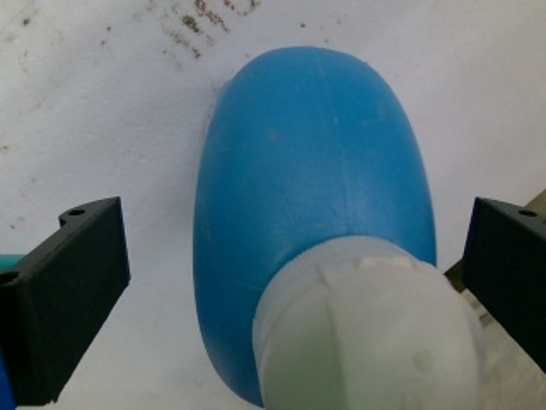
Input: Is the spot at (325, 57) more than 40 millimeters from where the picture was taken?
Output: yes
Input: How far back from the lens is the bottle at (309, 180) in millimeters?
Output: 65 millimeters
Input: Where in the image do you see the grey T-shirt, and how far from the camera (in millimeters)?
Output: not found
